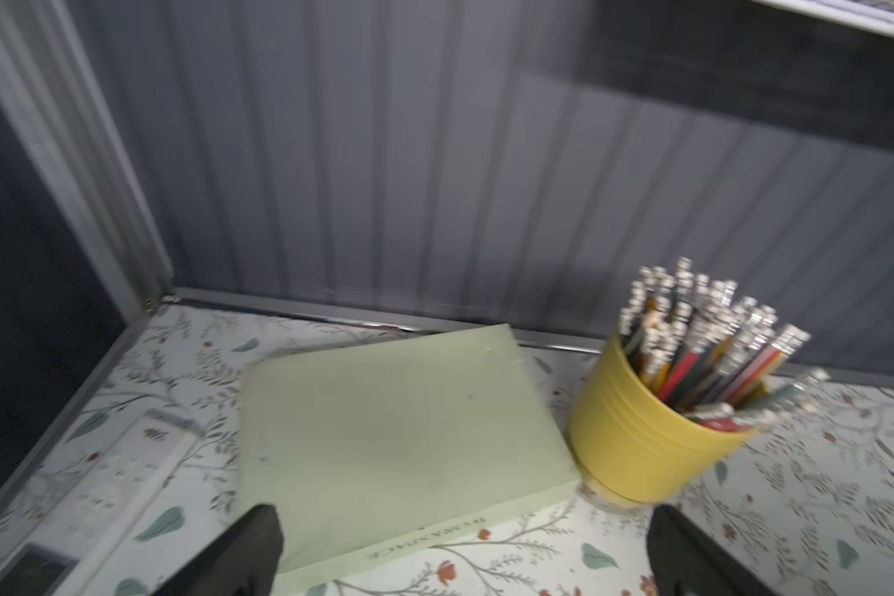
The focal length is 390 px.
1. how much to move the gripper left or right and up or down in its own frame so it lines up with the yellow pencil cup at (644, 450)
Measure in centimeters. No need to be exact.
13cm to the right; 13cm down
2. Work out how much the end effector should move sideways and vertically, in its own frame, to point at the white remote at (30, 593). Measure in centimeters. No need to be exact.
28cm to the left; 18cm down
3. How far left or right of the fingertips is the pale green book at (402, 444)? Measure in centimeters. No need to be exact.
5cm to the left
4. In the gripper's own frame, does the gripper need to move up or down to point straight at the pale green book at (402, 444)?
down
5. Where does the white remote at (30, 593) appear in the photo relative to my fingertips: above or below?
below
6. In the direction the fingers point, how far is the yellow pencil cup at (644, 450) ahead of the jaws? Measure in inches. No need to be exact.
6in
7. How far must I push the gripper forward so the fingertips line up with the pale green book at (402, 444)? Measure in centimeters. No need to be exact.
18cm
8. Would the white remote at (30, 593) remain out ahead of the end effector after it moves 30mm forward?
yes
